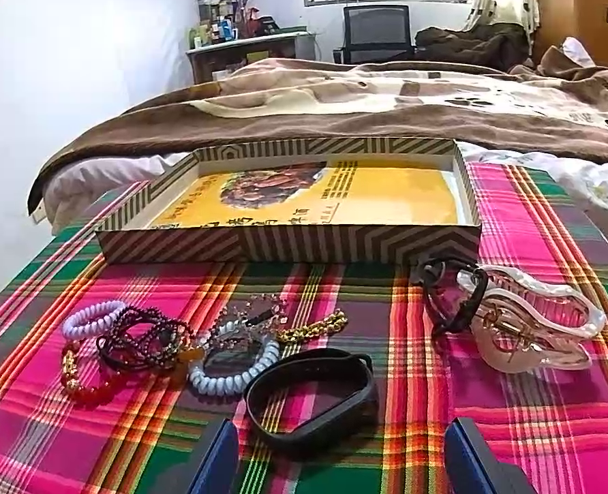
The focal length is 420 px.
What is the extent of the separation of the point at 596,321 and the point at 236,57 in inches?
111.32

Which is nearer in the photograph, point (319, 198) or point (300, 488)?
point (300, 488)

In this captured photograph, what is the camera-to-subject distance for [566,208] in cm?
36.6

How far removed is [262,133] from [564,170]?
0.575 m

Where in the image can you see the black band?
(311, 401)

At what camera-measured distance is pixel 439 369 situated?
209mm

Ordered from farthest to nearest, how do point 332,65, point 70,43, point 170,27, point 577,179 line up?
1. point 170,27
2. point 332,65
3. point 70,43
4. point 577,179

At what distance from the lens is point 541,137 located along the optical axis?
805 millimetres

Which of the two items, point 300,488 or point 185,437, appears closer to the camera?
point 300,488

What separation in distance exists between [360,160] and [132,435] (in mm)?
398

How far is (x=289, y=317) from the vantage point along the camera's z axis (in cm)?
26.7

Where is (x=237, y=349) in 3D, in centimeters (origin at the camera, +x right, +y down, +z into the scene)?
(-4.0, 6.0, 24.0)

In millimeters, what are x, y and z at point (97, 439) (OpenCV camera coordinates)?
(-116, 99, 193)

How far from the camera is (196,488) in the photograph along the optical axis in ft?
0.257

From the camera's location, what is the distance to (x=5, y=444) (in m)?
0.190

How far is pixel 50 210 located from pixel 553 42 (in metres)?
2.506

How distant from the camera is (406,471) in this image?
0.158 m

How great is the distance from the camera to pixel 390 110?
3.044 feet
